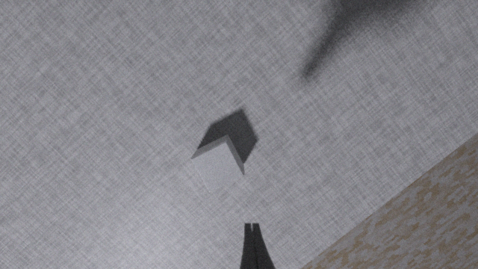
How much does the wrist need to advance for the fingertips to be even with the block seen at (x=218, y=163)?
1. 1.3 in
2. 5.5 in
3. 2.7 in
3
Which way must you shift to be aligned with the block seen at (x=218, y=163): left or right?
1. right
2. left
2
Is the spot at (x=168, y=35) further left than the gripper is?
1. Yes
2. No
1
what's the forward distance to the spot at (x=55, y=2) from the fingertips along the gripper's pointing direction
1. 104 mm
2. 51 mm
1
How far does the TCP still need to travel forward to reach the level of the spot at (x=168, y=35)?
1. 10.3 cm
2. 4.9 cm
1
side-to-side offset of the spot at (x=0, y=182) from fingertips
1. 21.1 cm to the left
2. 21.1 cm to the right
1
